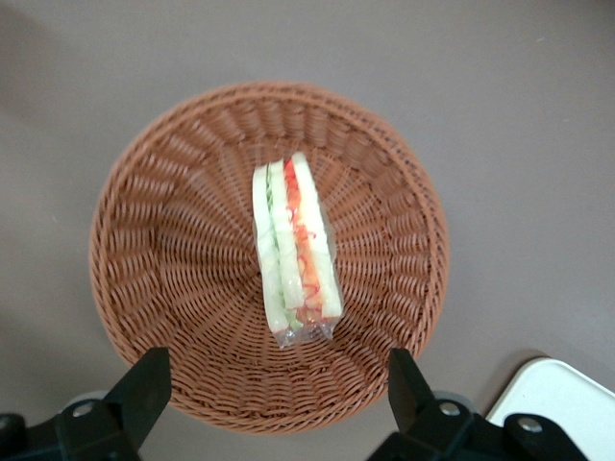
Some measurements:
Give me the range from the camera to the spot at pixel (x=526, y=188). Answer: 36.0 cm, roughly.
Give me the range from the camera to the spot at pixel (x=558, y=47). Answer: 34.7 cm, roughly.
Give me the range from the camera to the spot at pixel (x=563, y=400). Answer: 38.0 cm, roughly.
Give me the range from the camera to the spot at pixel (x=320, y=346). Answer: 35.3 cm, roughly.
